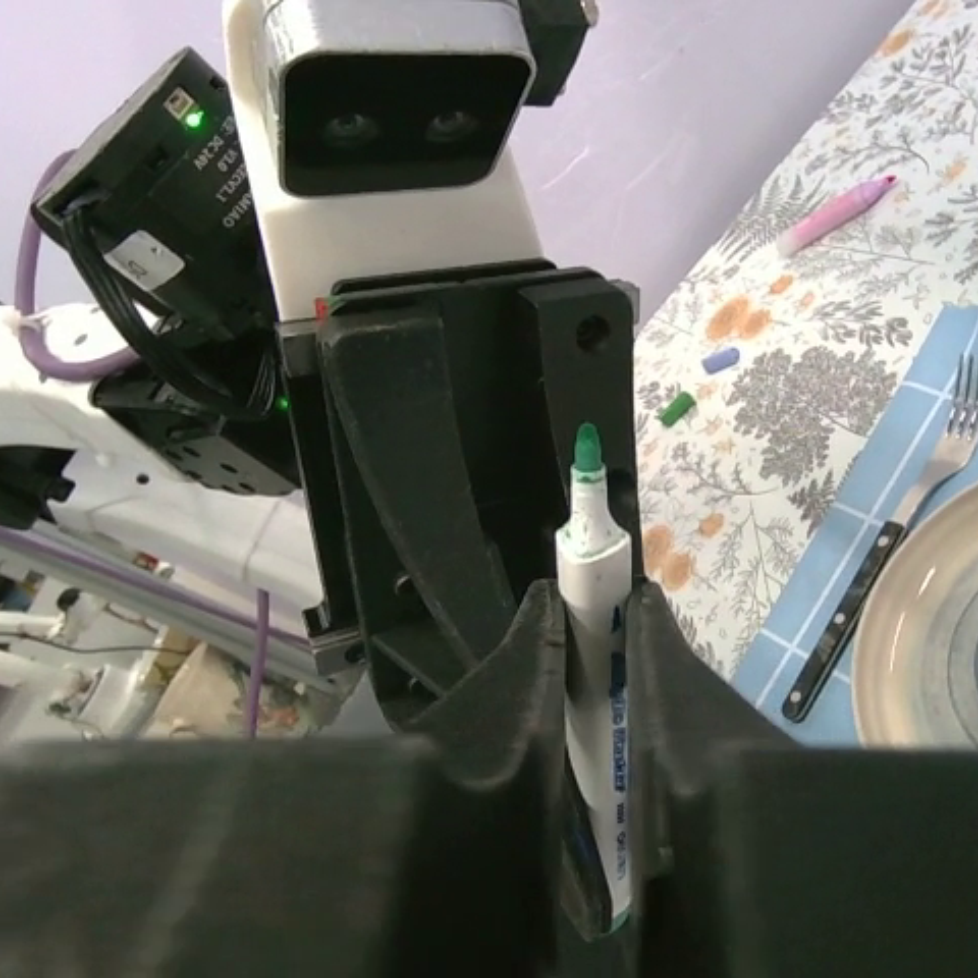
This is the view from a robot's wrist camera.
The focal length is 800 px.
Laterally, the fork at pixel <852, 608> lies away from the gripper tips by 12cm right.
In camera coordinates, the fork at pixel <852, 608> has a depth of 41cm.
